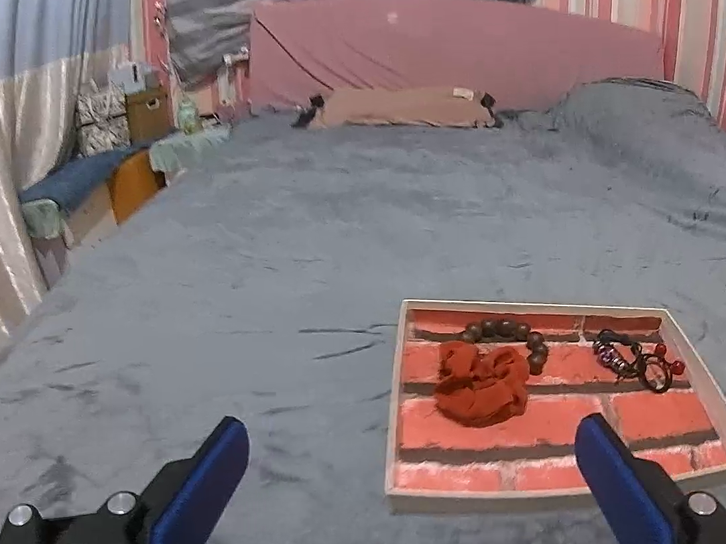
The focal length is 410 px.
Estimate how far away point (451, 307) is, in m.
0.460
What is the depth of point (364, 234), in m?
0.665
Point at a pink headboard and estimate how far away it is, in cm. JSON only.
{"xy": [529, 55], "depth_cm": 157.3}
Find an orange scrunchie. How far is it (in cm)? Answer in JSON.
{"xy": [480, 388], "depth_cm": 34.9}
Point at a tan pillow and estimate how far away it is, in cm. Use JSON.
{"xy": [436, 107], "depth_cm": 153.3}
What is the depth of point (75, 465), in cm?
27.0
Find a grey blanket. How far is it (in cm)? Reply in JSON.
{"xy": [253, 291], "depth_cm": 52.2}
